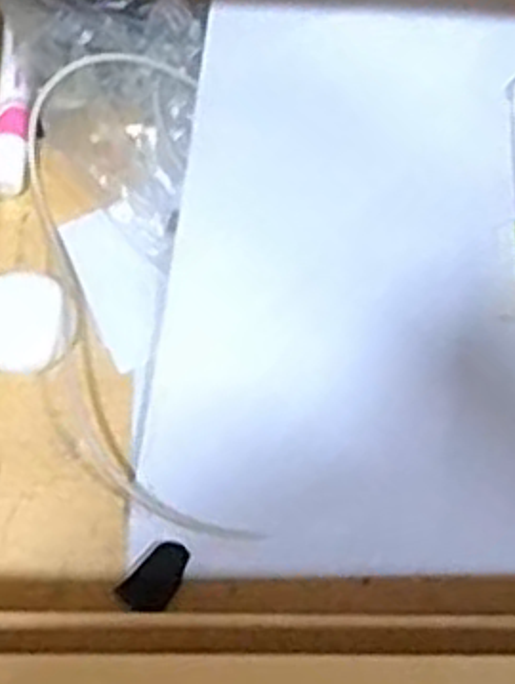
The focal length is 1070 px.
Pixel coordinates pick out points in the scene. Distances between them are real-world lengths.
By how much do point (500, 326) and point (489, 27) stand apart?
0.16 meters

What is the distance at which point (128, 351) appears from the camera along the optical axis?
493 millimetres

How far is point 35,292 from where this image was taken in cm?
48.9

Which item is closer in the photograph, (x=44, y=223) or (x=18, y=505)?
(x=18, y=505)

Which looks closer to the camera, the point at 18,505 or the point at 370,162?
the point at 18,505

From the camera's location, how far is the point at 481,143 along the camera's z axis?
51.6 centimetres

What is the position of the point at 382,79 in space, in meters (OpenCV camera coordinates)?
(0.062, -0.131, 0.526)

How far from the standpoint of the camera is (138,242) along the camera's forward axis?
513mm

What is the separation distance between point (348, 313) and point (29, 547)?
0.18 metres

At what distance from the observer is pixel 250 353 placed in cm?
49.3

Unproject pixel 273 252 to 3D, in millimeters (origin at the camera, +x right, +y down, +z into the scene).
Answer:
(8, -43, 508)

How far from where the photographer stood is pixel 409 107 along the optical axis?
523 millimetres

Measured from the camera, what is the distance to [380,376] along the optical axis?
487 millimetres

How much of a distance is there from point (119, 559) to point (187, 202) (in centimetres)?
17.0

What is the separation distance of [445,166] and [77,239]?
181 millimetres

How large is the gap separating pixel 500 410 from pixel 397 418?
47 millimetres

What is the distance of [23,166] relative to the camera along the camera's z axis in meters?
0.53

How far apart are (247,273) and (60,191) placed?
103 mm

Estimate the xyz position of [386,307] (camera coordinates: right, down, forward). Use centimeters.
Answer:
(6.0, -1.6, 49.8)

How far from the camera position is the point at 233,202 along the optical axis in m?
0.51
